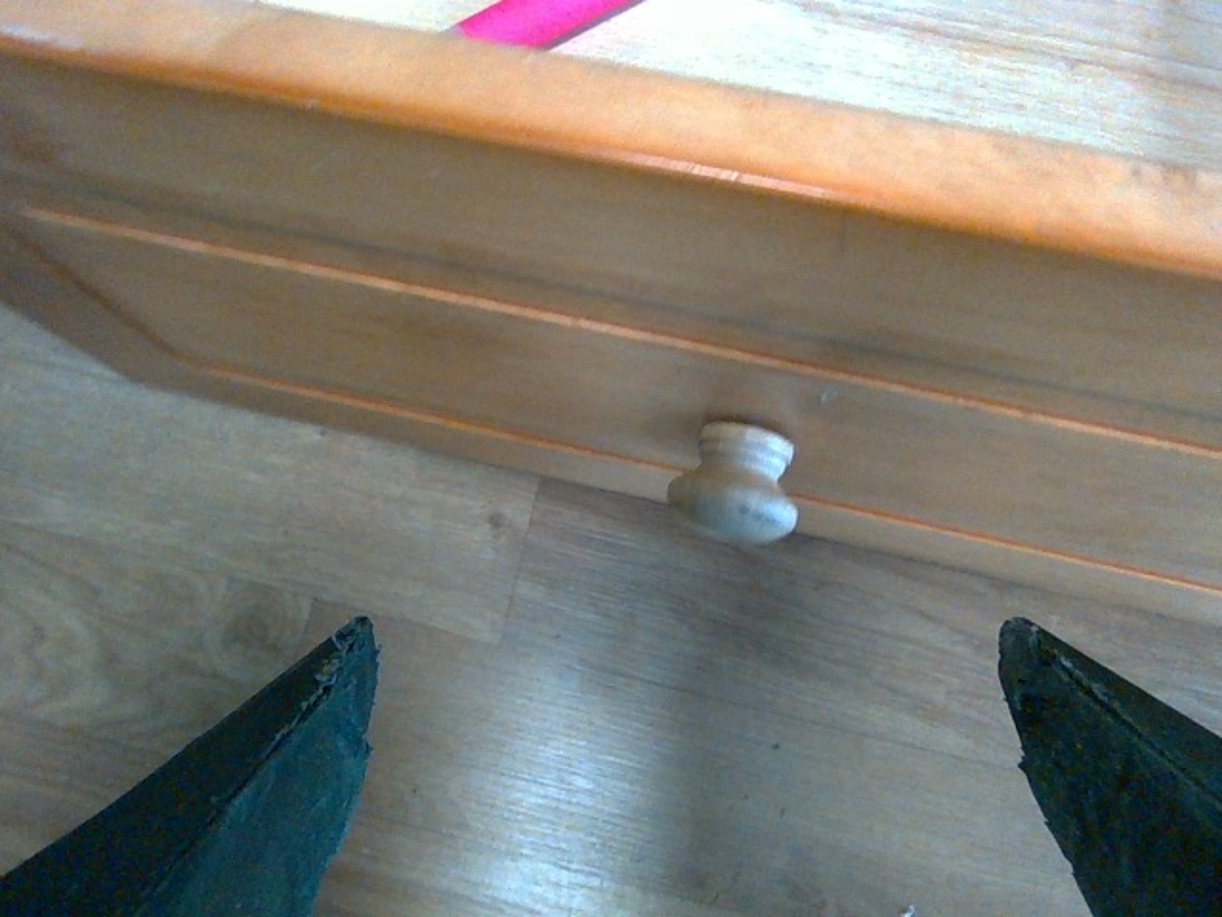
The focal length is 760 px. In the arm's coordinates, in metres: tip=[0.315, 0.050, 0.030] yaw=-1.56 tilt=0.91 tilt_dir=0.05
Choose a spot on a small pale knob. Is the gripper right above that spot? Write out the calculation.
Small pale knob: at (732, 497)
Where the gripper would land: (648, 742)
Error right in the image ≈ 0.012 m
Error up in the image ≈ 0.030 m
Image right, in the arm's axes = (cos(yaw), sin(yaw)) = (cos(-1.56), sin(-1.56)) = (0.011, -1.000)
Image up, in the arm's axes = (-sin(yaw), cos(yaw)) = (1.000, 0.011)
Move = error right * image right + error up * image up = 0.012 * (0.011, -1.000) + 0.030 * (1.000, 0.011) = (0.030, -0.012) m
Target = tip + move = (0.315, 0.050) + (0.030, -0.012) = (0.345, 0.038) m
Length of the move = sqrt(0.030^2 + (-0.012)^2) = 0.032 m
Lined up (within 0.02 m)? 0.032 >= 0.02, so no
